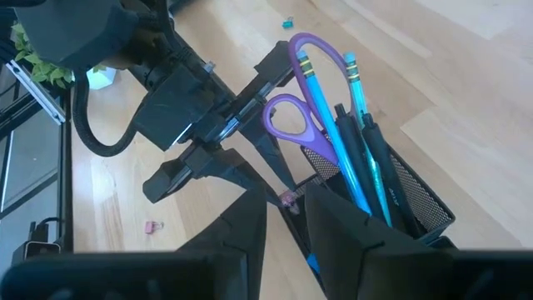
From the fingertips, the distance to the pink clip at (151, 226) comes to 12.2 inches.
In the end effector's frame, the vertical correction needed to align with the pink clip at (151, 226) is 6.5 inches down.
